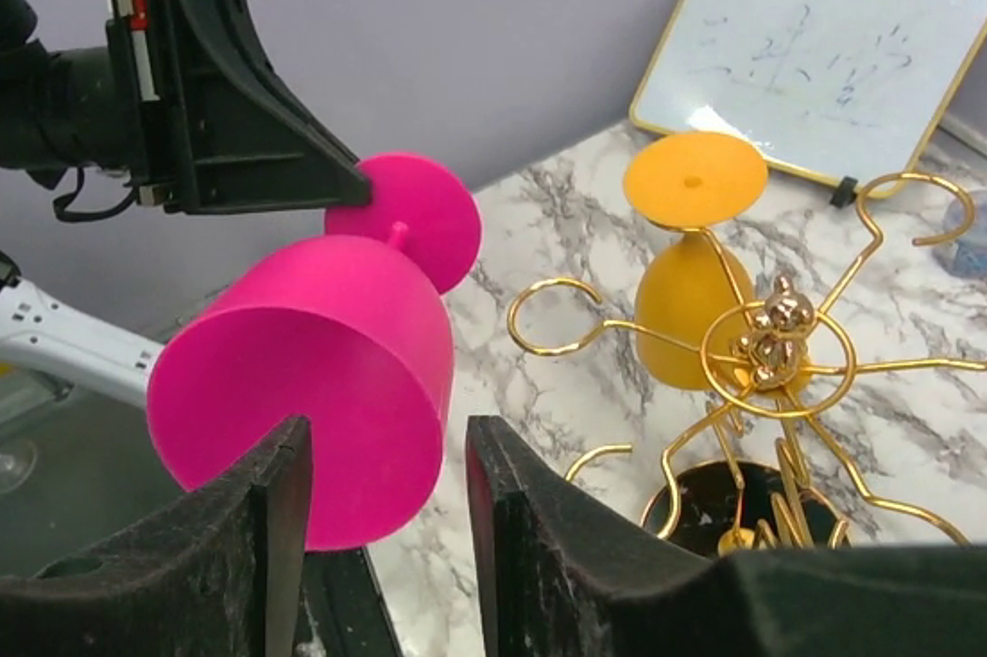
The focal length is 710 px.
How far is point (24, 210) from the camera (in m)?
0.739
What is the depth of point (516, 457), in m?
0.114
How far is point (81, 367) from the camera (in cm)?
56.6
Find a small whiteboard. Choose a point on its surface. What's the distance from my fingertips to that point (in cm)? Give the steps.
Where the fingertips would meet: at (390, 424), depth ~ 14.9 cm
Small whiteboard: at (832, 65), depth ~ 71.1 cm
Ahead = object depth - fingertip depth = 71.1 - 14.9 = 56.2 cm
Right of the fingertips ~ 42.5 cm
Down from the fingertips ~ -29.6 cm
Total distance = sqrt(ahead**2 + right**2 + down**2) = sqrt(56.2**2 + 42.5**2 + (-29.6)**2) = 76.4 cm
